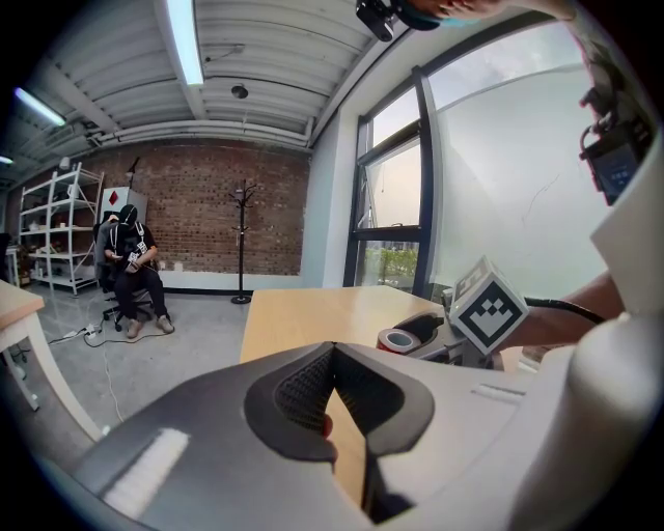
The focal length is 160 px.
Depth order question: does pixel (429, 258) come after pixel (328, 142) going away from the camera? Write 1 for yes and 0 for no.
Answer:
0
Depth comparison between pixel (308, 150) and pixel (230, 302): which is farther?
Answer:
pixel (308, 150)
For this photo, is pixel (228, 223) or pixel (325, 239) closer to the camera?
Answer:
pixel (325, 239)
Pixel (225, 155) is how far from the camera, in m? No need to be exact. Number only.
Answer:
1.9
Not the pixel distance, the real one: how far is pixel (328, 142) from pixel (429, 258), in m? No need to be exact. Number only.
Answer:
1.9
